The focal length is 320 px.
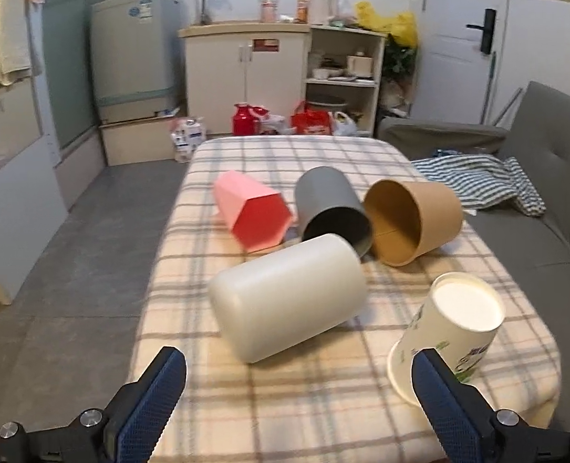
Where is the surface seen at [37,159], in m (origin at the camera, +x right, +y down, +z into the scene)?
(-1.076, -0.346, 1.082)

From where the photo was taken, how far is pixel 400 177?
51.3 cm

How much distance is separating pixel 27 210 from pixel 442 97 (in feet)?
7.284

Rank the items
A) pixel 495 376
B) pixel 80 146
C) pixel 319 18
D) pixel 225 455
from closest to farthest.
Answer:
pixel 225 455 → pixel 495 376 → pixel 80 146 → pixel 319 18

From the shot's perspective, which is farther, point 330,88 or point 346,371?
point 330,88

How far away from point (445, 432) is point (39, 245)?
1.511 metres

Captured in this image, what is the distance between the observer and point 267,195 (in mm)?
313

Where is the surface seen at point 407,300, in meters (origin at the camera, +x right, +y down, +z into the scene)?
(0.116, 0.064, 0.284)

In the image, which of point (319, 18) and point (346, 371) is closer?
point (346, 371)

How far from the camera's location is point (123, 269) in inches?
41.98

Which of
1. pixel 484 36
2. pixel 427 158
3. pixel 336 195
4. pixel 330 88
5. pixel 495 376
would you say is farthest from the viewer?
pixel 330 88

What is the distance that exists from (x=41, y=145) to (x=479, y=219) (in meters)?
1.699

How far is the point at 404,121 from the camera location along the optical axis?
1.090 m

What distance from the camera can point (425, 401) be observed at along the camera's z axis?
0.088 meters

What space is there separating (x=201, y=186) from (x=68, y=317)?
78.9 centimetres

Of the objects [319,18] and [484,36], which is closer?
[484,36]

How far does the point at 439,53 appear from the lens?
1620mm

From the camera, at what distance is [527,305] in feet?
0.901

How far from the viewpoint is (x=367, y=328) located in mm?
257

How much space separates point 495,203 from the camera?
2.760 ft

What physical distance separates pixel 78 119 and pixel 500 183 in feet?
6.648

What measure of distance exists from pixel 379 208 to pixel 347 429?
0.239m

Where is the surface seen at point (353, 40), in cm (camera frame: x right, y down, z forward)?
(43.5, -128.6, 185.5)
